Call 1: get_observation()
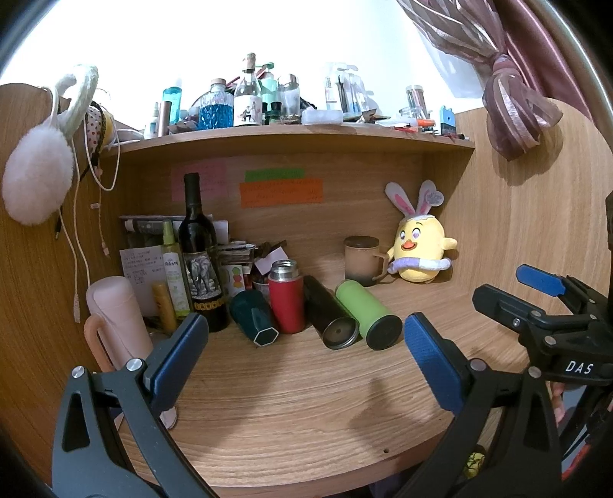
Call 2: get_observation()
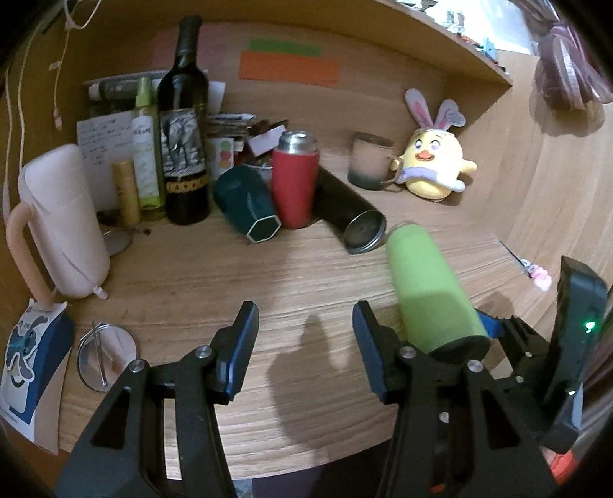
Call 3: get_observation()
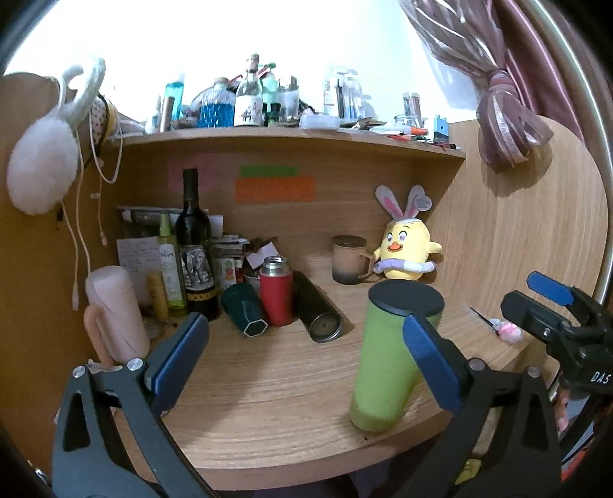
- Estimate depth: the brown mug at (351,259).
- 59.0 cm.
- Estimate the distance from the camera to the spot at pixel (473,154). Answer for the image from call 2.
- 43.6 cm.
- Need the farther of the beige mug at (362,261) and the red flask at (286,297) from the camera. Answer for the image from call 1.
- The beige mug.
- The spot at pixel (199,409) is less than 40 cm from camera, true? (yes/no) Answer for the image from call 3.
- Yes.
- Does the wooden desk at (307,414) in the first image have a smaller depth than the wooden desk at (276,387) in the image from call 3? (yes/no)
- Yes.
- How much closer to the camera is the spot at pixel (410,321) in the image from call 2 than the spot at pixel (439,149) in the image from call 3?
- 24.6 cm.
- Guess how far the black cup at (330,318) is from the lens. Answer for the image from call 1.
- 35.8 cm.
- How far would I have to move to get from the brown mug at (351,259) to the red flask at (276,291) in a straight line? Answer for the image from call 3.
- 24.9 cm.
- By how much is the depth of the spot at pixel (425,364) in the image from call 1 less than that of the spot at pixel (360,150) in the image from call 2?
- 37.5 cm.
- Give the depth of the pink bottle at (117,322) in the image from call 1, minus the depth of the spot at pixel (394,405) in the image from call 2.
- 9.0 cm.
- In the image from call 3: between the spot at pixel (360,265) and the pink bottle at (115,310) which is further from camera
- The spot at pixel (360,265).
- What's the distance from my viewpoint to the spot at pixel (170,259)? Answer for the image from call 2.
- 24.8 cm.
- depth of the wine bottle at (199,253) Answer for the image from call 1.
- 37.1 cm.
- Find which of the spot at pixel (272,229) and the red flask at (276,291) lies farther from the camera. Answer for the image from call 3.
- The spot at pixel (272,229).
